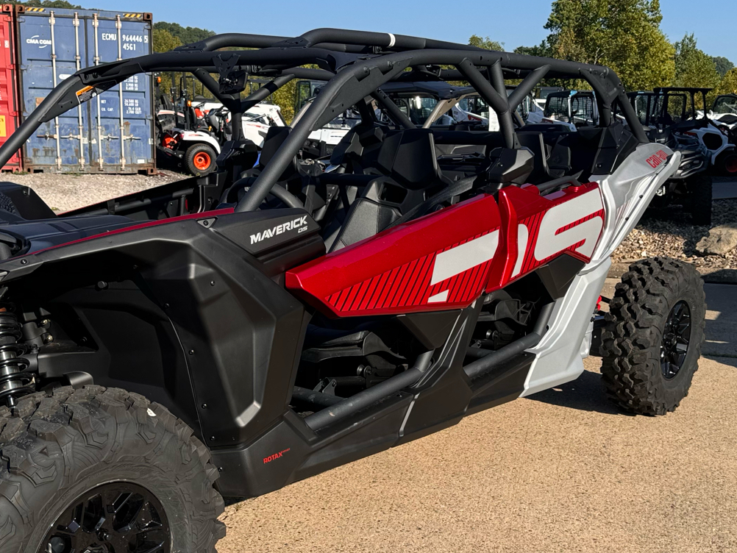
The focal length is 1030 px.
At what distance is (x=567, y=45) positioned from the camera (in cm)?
4038

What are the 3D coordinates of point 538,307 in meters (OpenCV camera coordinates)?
(0.73, 0.14, 4.53)

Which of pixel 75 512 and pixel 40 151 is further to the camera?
pixel 40 151

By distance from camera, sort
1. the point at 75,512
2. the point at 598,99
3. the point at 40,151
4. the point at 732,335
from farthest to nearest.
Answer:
the point at 40,151, the point at 732,335, the point at 598,99, the point at 75,512

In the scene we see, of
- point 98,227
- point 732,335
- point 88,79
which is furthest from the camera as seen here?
point 732,335

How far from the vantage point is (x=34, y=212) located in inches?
147

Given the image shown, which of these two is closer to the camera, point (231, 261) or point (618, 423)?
point (231, 261)

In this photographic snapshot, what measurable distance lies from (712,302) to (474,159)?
4032mm

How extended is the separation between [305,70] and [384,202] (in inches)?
30.2

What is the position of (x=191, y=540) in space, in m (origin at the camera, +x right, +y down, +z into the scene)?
(-0.48, 0.72, 2.73)

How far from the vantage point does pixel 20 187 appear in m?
3.84

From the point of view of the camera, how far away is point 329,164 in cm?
507

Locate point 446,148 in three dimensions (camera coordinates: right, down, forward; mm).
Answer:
(404, -671, 5518)

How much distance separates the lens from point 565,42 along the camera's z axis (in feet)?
133

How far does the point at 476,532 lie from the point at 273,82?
195cm

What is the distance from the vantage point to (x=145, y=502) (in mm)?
2656

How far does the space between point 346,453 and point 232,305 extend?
80cm

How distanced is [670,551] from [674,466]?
904 mm

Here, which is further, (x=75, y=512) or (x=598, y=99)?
(x=598, y=99)

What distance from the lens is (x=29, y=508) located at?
91.9 inches

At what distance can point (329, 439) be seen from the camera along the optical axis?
133 inches

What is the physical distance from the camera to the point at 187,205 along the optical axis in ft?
15.0

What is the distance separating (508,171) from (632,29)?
36383 mm
